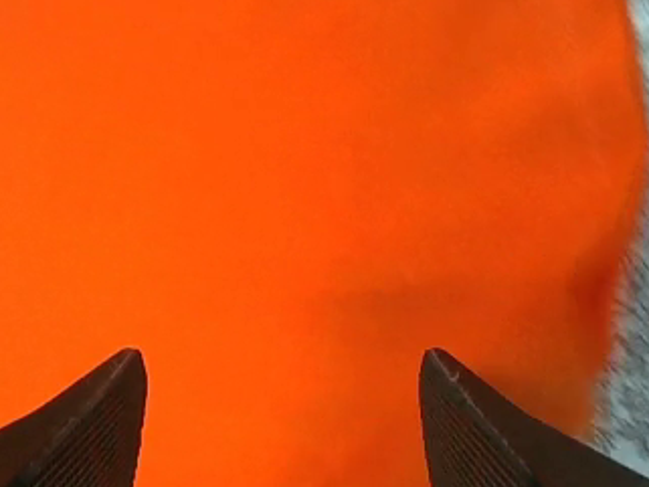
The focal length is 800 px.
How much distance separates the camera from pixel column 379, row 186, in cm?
20.6 centimeters.
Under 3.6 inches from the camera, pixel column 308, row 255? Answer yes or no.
no
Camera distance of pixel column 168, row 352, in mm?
I'd estimate 244 millimeters.
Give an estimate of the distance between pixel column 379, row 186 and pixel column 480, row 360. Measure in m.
Best guess: 0.051 meters.
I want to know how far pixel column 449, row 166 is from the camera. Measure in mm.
Roughly 197 millimeters.
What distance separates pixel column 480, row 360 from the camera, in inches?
Its depth is about 8.1 inches.
